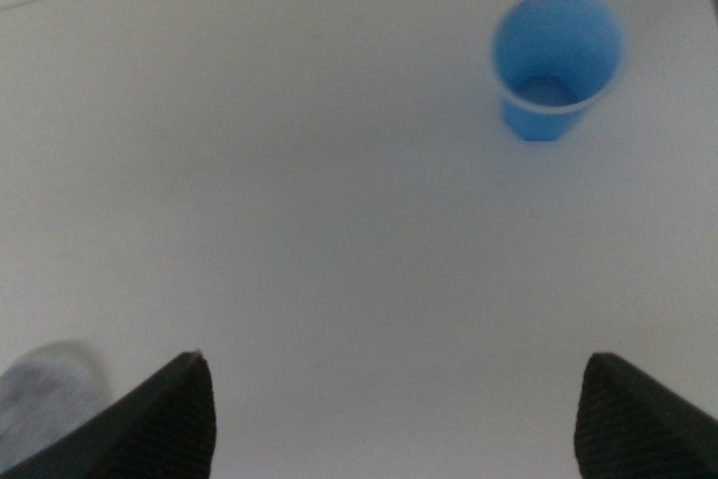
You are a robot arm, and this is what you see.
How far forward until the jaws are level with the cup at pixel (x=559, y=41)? 10.5 inches.
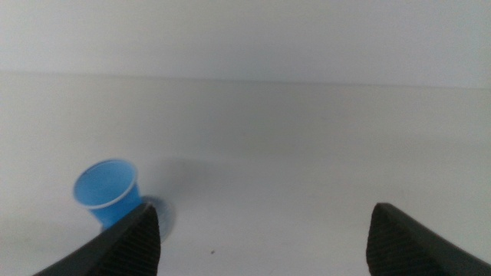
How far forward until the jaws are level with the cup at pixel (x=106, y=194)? 10.0 inches.
